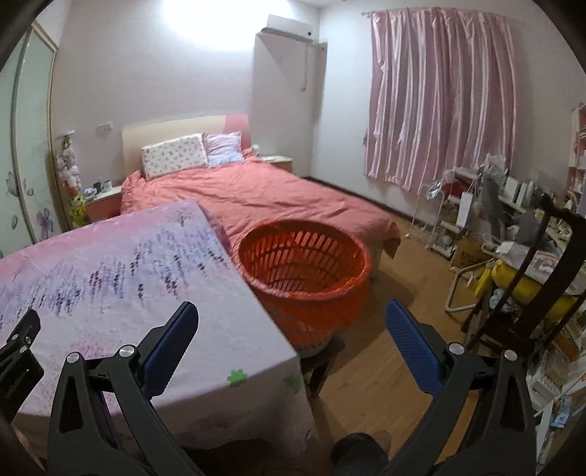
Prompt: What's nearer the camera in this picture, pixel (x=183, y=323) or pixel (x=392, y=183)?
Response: pixel (x=183, y=323)

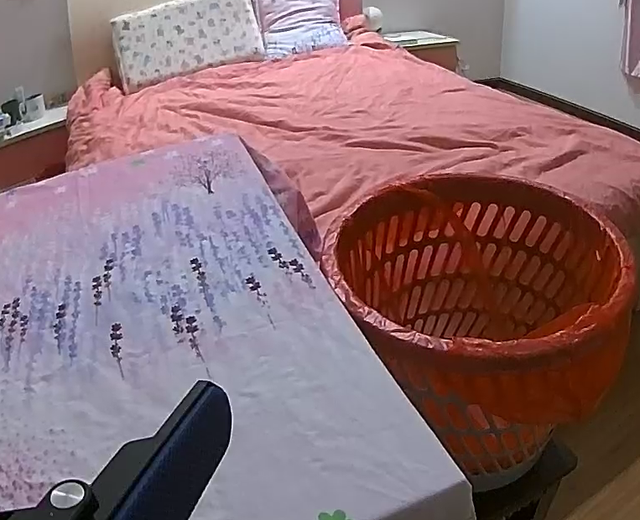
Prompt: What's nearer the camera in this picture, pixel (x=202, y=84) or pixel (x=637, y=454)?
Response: pixel (x=637, y=454)

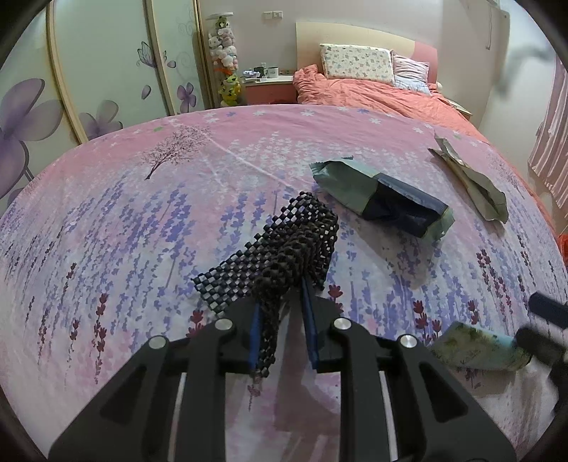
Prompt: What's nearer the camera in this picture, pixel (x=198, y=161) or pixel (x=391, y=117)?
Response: pixel (x=198, y=161)

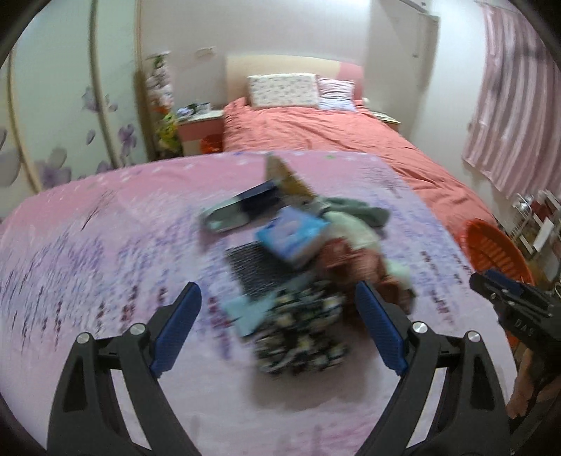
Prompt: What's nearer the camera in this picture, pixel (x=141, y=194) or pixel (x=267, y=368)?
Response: pixel (x=267, y=368)

